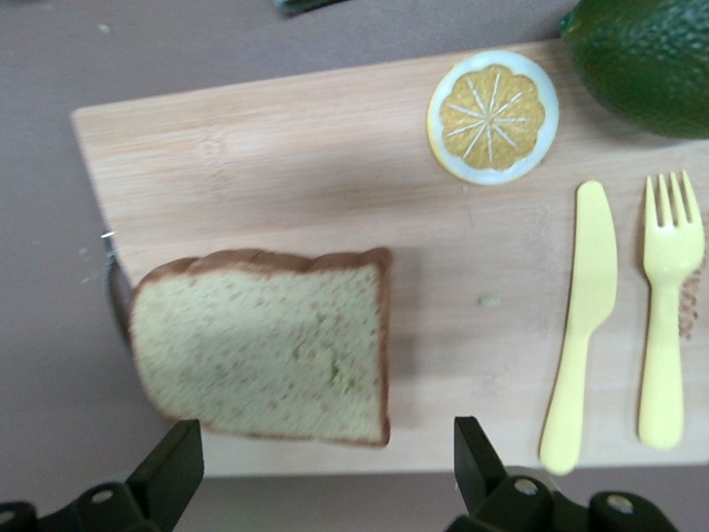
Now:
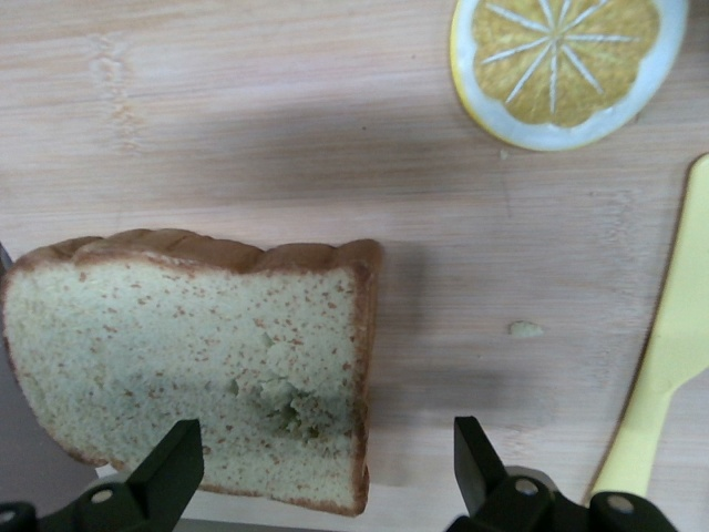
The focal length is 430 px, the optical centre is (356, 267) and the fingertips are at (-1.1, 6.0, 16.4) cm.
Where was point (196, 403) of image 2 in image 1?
[268, 369]
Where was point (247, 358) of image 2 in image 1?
[305, 332]
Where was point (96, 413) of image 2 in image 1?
[193, 384]
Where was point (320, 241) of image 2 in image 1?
[350, 250]
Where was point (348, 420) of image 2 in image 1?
[375, 372]
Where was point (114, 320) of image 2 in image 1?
[212, 312]
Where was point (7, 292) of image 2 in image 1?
[137, 297]
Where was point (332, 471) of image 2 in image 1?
[366, 412]
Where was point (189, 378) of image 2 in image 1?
[264, 350]
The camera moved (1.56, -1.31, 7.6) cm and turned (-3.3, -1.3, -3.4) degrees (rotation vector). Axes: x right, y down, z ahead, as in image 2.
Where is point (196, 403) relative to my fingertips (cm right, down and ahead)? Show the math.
Same point in image 1: (268, 369)
Lens distortion: small
Corrected for the turn = (268, 369) rotated by (3.3, 1.3, 3.4) degrees = (274, 338)
Shift in x = 274 − 196 = 78 px
Pixels from centre = 274 − 356 = -82 px
Depth = (focal length × move right − pixels from centre × move ahead) ÷ shift = (430 × 1.56 − (-82) × 7.6) ÷ 78 = (670.8 − (-623.2)) ÷ 78 = 1294 ÷ 78 = 16.6 cm
Right of the camera = (x − centre x) × depth ÷ focal length = (196 − 356) × 16.6 ÷ 430 = -6.2 cm
Down from the camera = (y − centre y) × depth ÷ focal length = (403 − 267) × 16.6 ÷ 430 = 5.3 cm
From the fingertips = (right, down, depth) − fingertips = (-6.2, 5.3, 16.6) − (-1.1, 6.0, 16.4) = (-5.1, -0.7, 0.2) cm
Between the fingers? no
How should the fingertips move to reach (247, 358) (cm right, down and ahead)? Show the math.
Same point in image 1: (305, 332)
Lens distortion: small
Corrected for the turn = (305, 332) rotated by (3.3, 1.3, 3.4) degrees = (312, 304)
Shift in x = 312 − 247 = 65 px
Pixels from centre = 312 − 356 = -44 px
Depth = (focal length × move right − pixels from centre × move ahead) ÷ shift = (430 × 1.56 − (-44) × 7.6) ÷ 65 = (670.8 − (-334.4)) ÷ 65 = 1005.2 ÷ 65 = 15.5 cm
Right of the camera = (x − centre x) × depth ÷ focal length = (247 − 356) × 15.5 ÷ 430 = -3.9 cm
Down from the camera = (y − centre y) × depth ÷ focal length = (358 − 267) × 15.5 ÷ 430 = 3.3 cm
From the fingertips = (right, down, depth) − fingertips = (-3.9, 3.3, 15.5) − (-1.1, 6.0, 16.4) = (-2.8, -2.7, -0.9) cm
Between the fingers? no
